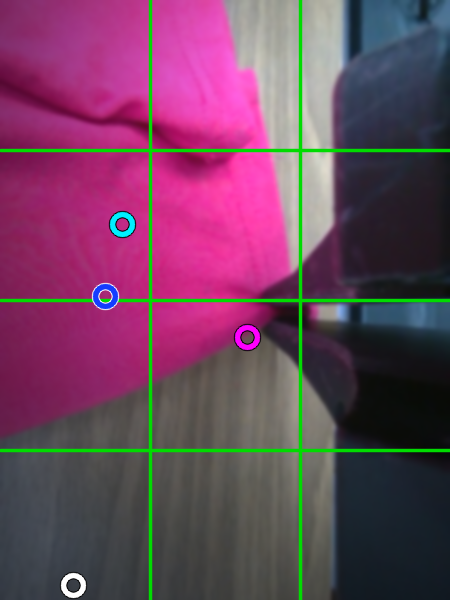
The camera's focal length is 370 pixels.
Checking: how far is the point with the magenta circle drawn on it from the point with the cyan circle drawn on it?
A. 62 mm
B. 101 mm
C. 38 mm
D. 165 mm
A
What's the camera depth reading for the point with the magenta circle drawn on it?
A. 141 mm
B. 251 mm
A
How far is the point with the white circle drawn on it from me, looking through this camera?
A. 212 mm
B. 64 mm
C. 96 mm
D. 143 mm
C
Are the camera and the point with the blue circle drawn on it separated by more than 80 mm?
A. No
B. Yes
B
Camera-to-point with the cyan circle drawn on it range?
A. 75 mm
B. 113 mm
B
